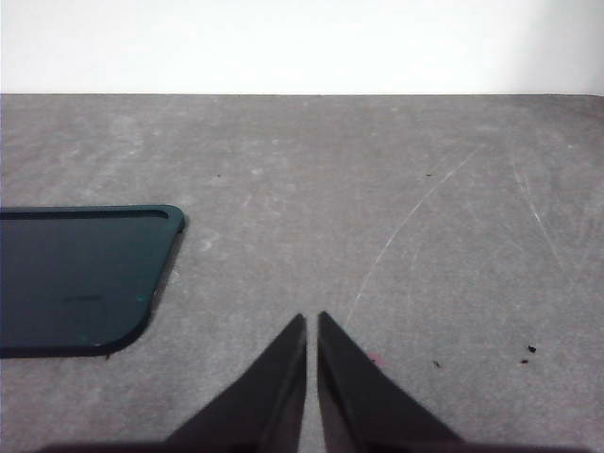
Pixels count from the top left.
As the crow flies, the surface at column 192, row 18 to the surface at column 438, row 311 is 53.8 cm.
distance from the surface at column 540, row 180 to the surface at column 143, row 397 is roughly 41.7 cm
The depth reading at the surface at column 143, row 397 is 23.1 cm.
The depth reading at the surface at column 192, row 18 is 60.6 cm.
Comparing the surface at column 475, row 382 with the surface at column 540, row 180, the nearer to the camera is the surface at column 475, row 382.
